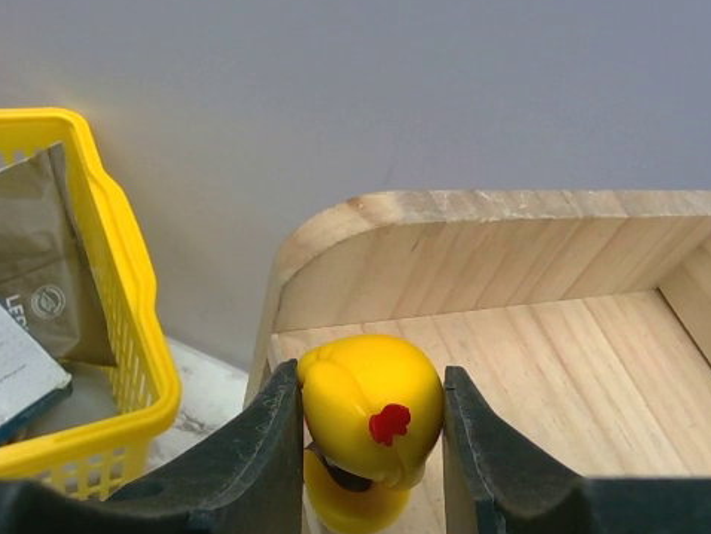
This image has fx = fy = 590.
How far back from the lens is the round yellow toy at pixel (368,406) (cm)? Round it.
12 cm
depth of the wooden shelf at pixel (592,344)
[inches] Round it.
9 in
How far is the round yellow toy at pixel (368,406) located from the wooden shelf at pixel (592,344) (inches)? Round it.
6 in
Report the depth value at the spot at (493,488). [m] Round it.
0.07 m
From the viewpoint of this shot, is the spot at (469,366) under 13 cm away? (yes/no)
no
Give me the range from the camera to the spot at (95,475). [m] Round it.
0.43 m
